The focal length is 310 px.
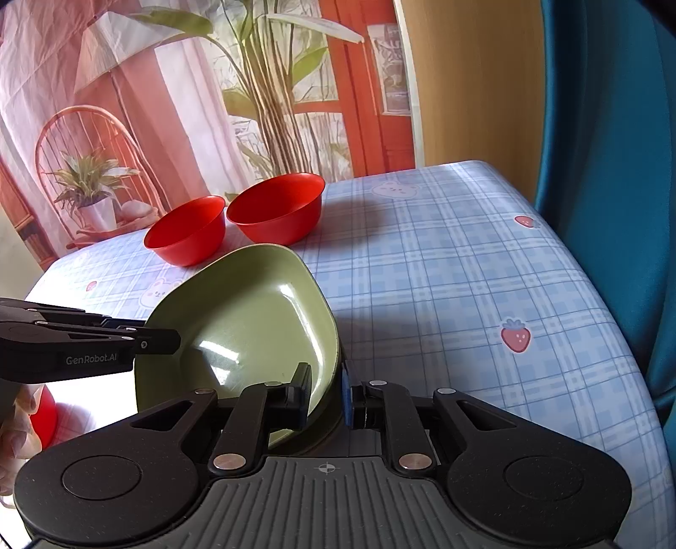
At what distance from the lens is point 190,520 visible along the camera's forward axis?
39 millimetres

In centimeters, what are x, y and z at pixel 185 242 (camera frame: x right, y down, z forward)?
(-15.5, -5.9, 33.0)

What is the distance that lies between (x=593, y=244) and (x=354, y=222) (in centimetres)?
27.2

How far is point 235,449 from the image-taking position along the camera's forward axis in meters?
0.060

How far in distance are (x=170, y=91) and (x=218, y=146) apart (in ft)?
0.476

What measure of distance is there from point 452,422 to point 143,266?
461 millimetres

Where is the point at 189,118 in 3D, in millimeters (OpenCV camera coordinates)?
(-239, -313, 465)

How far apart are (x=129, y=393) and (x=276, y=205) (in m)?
0.282

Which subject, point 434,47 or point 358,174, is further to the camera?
point 358,174

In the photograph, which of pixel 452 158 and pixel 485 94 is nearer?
pixel 485 94

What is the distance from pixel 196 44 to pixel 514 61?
0.513 m

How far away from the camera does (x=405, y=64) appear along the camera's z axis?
1.189 feet

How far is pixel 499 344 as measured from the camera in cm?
20.5

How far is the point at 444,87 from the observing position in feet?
1.275

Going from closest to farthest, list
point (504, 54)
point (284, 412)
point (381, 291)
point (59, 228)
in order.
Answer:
point (284, 412) → point (381, 291) → point (504, 54) → point (59, 228)

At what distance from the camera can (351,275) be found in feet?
0.972

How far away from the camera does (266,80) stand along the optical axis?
40.8 cm

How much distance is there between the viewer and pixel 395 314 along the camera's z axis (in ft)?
0.821

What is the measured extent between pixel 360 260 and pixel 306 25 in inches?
14.40

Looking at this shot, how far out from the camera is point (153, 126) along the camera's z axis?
47.2 centimetres

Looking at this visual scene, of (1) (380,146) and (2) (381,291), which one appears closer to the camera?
(2) (381,291)

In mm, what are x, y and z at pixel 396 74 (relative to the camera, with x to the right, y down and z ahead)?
(109, -326, 376)

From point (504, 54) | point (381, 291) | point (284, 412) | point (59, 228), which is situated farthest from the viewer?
point (59, 228)
